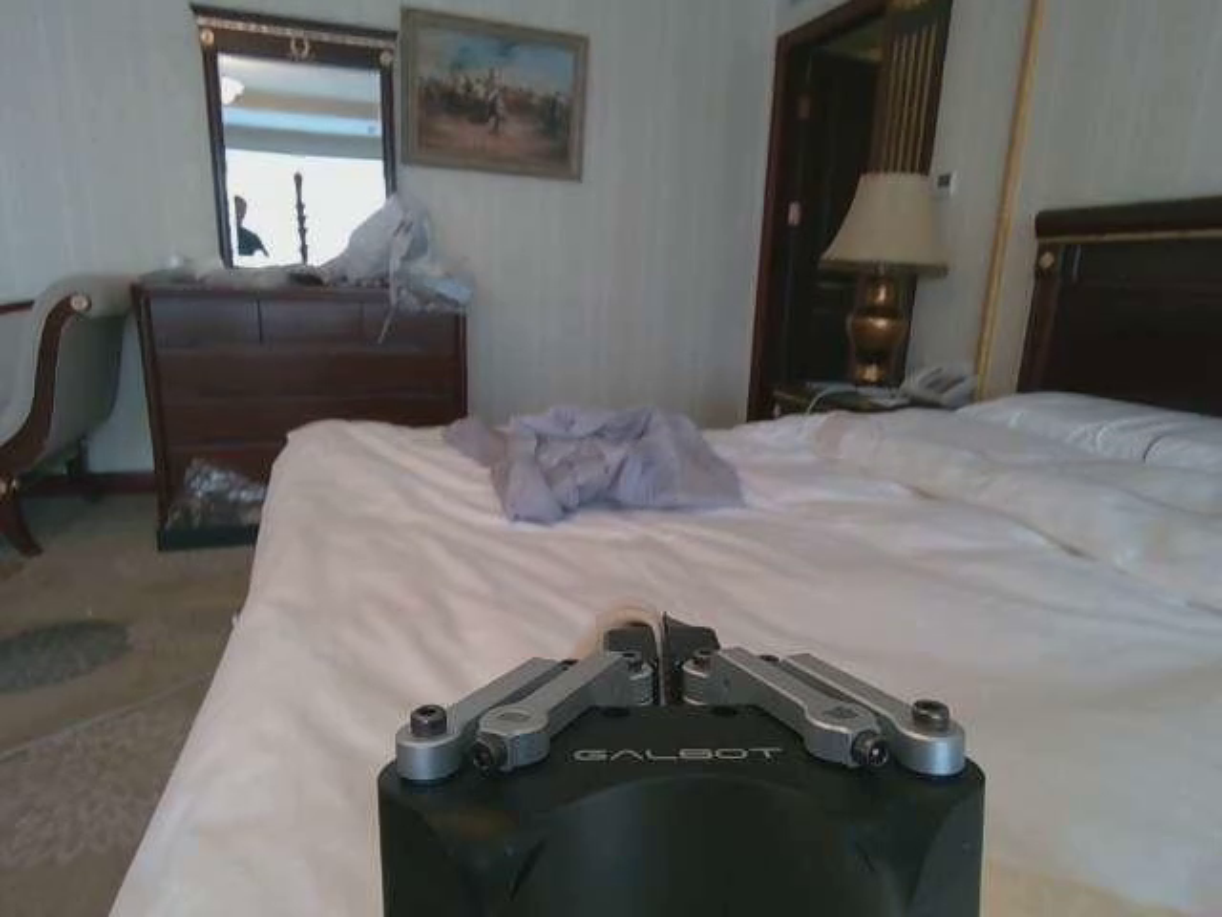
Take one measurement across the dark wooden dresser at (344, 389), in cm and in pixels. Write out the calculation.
True size ≈ 113.1 cm
Edges: (150, 410), (465, 376)
Size in pixels = √((465 - 150)² + (410 - 376)²) = 317 px
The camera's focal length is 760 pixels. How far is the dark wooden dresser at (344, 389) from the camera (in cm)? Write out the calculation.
Depth = focal length · true size / size in pixels = 760 · 113.1 / 317 = 271.2 cm
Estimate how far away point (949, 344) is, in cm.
266.1
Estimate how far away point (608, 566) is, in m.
0.894
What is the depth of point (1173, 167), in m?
1.928
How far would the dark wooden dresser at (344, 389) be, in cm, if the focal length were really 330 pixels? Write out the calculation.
Depth = focal length · true size / size in pixels = 330 · 113.1 / 317 = 117.7 cm
